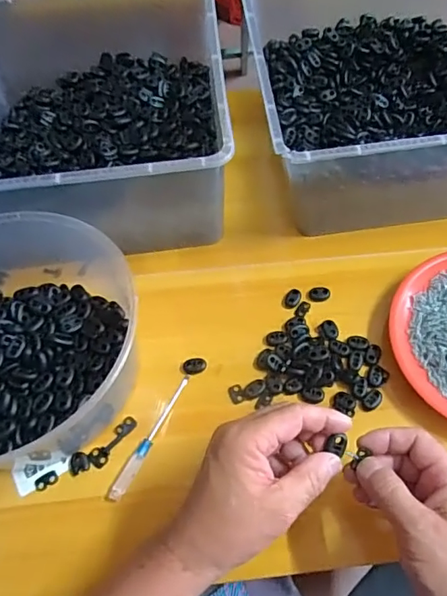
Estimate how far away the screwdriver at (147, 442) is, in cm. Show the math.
Edge pixels: (188, 375), (111, 501)
Actual size across the view ≈ 13.2 cm
Apparent size = √((188 - 111)² + (501 - 375)²) = 148 px
Focal length ≈ 500 px
Depth = focal length × actual size / apparent size = 500 × 13.2 / 148 = 44.6 cm
